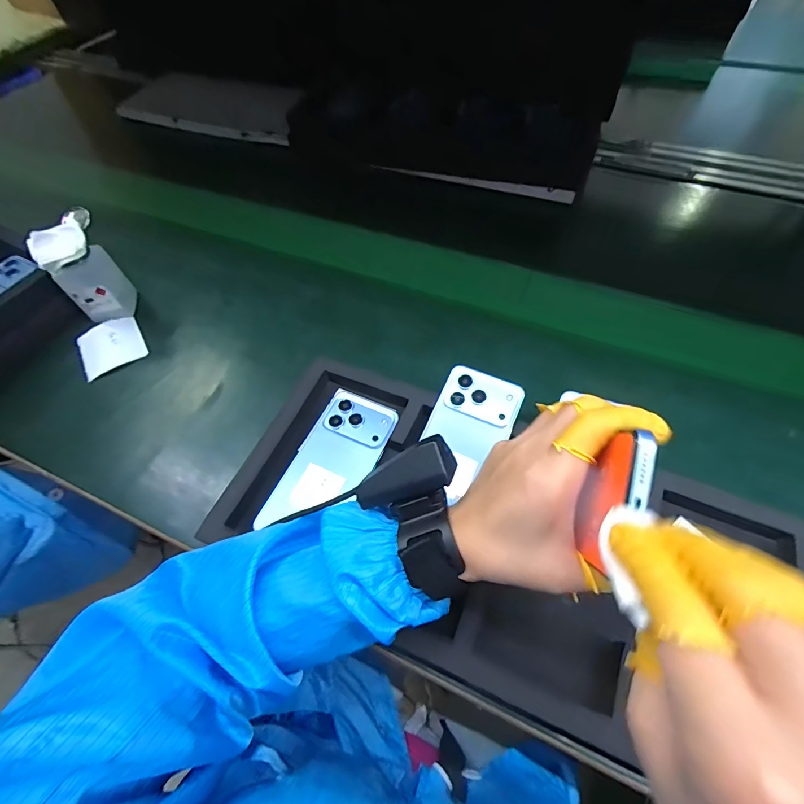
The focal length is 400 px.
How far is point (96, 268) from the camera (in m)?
0.471
